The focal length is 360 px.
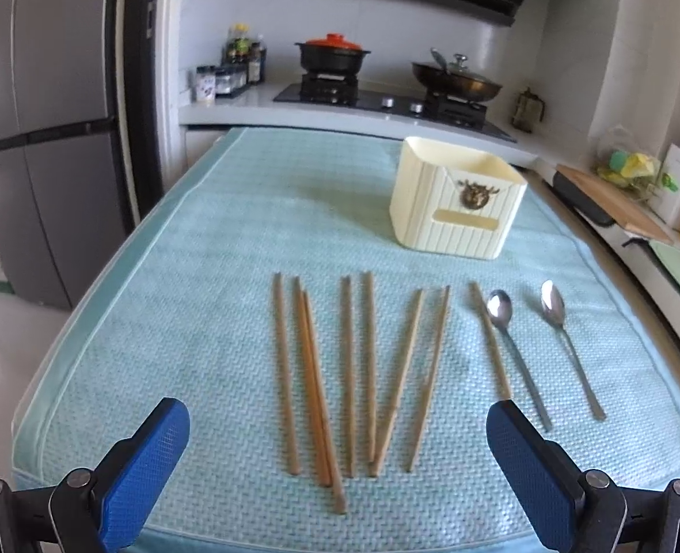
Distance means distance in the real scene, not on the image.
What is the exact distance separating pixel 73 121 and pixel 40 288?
0.814 m

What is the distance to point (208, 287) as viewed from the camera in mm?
373

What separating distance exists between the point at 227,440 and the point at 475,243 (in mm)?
397

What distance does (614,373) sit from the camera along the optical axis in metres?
0.333

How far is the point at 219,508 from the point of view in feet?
0.636

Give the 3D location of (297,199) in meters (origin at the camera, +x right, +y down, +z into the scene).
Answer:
(-0.067, -0.123, 0.556)

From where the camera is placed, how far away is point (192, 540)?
0.174 m

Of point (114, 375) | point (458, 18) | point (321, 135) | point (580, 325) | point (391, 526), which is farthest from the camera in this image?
point (458, 18)

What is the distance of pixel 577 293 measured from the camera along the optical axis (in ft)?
1.504

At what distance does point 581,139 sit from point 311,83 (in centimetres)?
92.3

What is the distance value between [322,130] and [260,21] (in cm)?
72.7

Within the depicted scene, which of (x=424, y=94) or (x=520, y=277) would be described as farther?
(x=424, y=94)

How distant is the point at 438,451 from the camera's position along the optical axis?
248mm

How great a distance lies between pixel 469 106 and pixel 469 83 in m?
0.109

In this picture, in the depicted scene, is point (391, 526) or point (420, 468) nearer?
point (391, 526)

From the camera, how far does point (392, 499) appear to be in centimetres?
21.3

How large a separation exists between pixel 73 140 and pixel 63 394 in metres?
0.936

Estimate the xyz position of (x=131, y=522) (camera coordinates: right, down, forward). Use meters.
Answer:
(-0.052, 0.059, 0.061)

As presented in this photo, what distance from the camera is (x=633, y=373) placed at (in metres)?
0.336

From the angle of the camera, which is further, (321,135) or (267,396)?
(321,135)

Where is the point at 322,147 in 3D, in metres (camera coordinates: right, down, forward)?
(-0.040, -0.298, 0.784)

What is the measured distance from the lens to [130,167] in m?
0.855

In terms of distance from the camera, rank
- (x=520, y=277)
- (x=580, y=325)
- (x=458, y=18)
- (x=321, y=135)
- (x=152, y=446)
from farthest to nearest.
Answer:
1. (x=458, y=18)
2. (x=321, y=135)
3. (x=520, y=277)
4. (x=580, y=325)
5. (x=152, y=446)
